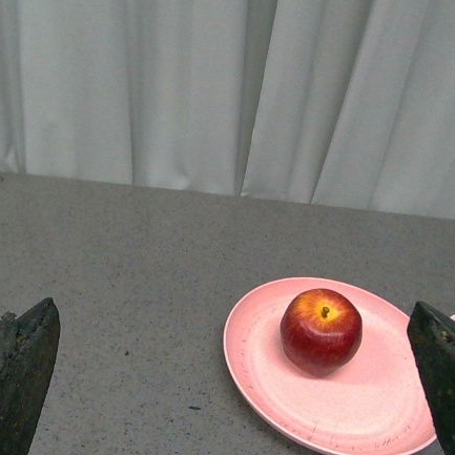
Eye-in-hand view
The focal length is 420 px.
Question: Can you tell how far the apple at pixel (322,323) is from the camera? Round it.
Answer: 40cm

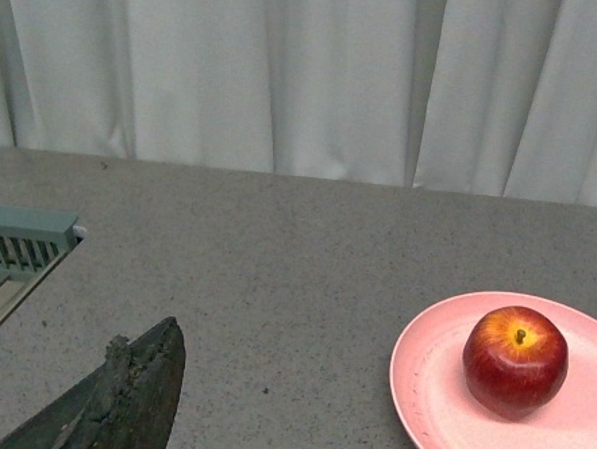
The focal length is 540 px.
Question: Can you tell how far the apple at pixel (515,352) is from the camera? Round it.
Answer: 40cm

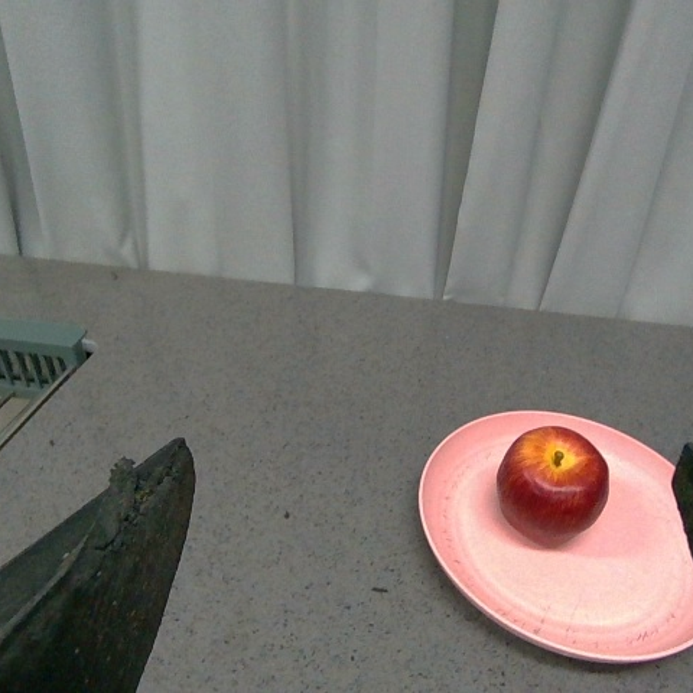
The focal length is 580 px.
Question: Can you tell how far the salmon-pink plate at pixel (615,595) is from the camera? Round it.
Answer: 40cm

